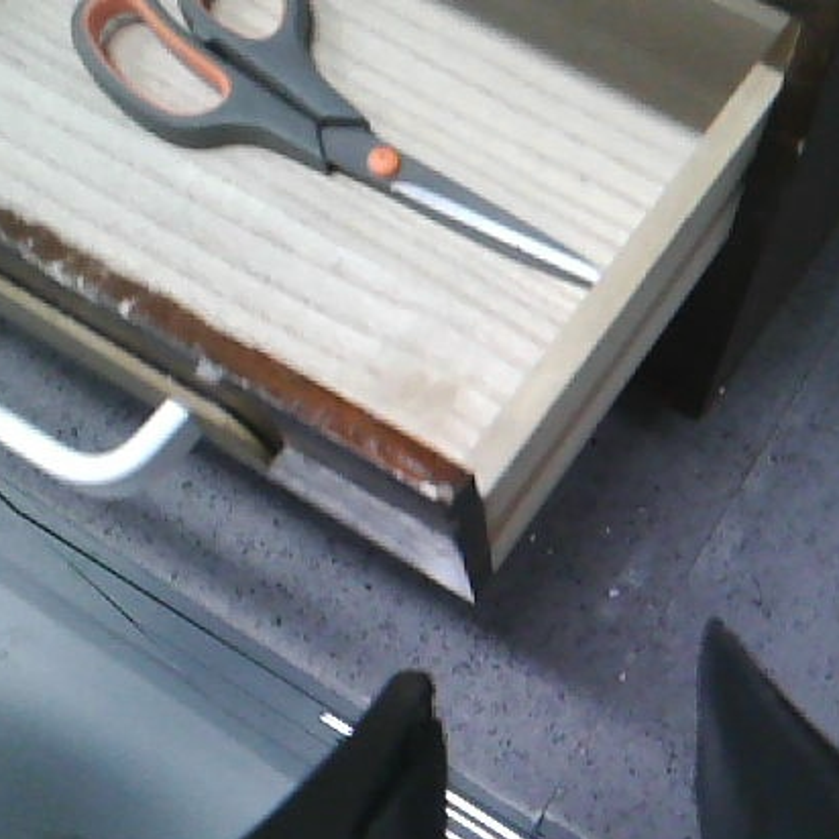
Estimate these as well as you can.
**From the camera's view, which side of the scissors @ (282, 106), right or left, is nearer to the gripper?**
right

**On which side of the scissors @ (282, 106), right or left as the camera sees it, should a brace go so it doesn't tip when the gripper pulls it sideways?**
right

